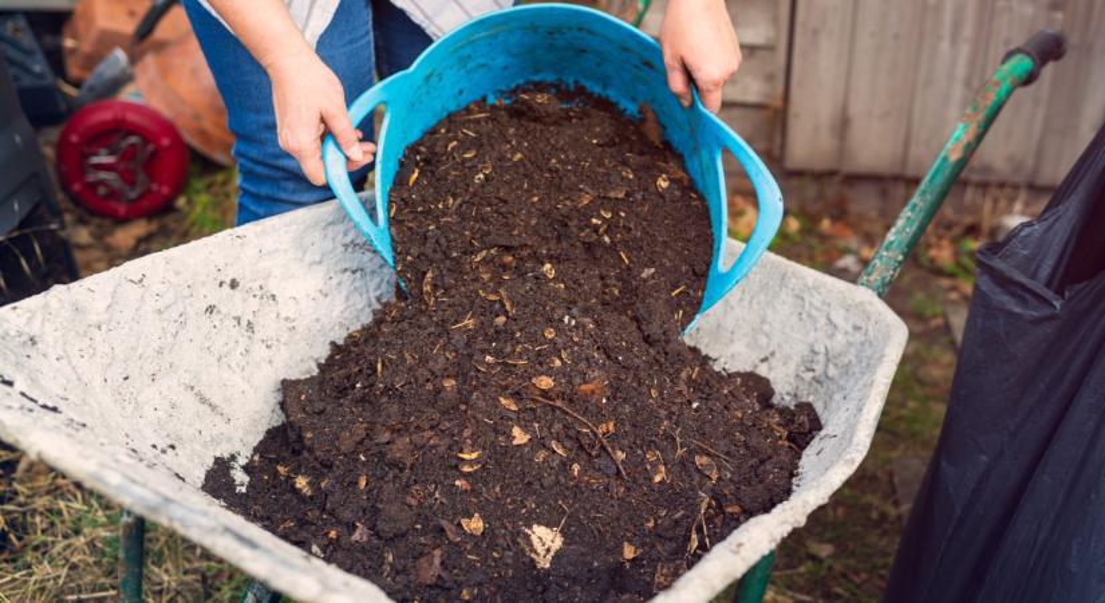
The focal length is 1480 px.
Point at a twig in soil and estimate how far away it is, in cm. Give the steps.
Pixel: (590, 426)
Opposite edges: (531, 395), (628, 476)
Apparent size = √((628 − 531)² + (476 − 395)²) = 126 px
True size ≈ 13.0 cm
Distance from the camera = focal length × true size / apparent size = 1480 × 13.0 / 126 = 152.7 cm
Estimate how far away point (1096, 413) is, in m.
1.48
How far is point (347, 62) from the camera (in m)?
1.80
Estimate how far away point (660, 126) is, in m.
1.79
